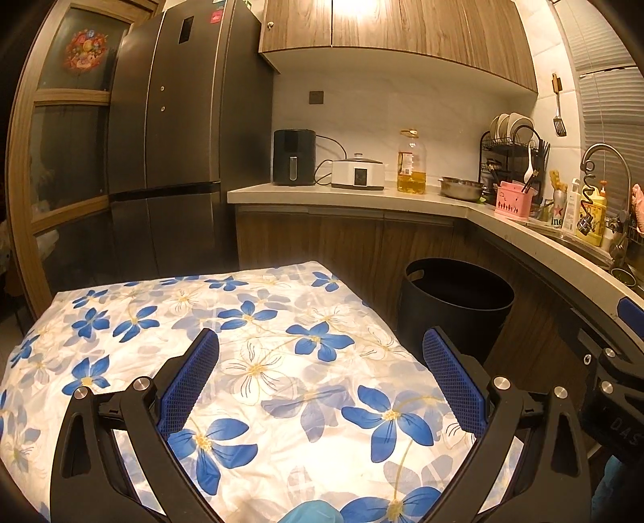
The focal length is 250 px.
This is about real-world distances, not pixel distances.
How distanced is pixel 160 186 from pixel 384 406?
108.0 cm

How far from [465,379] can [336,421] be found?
21.4 cm

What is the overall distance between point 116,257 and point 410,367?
4.815 ft

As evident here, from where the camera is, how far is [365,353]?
1.113 feet

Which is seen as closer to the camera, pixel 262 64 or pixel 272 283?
pixel 272 283

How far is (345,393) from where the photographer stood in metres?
0.268

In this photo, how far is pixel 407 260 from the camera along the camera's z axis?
3.214 feet

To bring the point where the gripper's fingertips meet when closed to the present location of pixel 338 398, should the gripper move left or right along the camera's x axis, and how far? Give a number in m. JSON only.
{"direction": "right", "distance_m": 0.022}

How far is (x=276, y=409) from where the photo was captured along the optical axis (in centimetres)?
24.1

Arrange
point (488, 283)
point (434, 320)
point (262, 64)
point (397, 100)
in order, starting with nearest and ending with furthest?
point (434, 320), point (488, 283), point (262, 64), point (397, 100)

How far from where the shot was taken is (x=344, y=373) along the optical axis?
0.297m

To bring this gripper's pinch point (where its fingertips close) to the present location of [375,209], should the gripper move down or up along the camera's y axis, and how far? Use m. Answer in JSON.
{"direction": "up", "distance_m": 0.240}

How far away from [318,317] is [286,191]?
2.174ft

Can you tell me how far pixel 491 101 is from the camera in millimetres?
1068

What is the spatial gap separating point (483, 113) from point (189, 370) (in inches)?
71.13

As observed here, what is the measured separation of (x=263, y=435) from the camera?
0.686 feet

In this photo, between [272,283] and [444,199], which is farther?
[444,199]

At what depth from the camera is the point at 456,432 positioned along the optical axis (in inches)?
8.15

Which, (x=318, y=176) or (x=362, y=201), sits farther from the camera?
(x=318, y=176)

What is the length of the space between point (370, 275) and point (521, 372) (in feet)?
2.306

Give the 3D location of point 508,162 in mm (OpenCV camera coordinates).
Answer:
(1193, -638, 1150)

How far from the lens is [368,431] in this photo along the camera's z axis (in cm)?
21.9

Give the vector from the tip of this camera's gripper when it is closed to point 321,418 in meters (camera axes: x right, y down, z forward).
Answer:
(0.002, 0.137, 0.107)

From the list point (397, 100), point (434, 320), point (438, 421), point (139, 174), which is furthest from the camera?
point (397, 100)

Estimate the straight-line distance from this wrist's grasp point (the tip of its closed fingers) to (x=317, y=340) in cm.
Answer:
24.7

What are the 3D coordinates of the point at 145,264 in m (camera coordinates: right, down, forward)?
(-0.864, 0.005, 1.010)

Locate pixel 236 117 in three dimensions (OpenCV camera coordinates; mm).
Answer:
(-369, -642, 918)
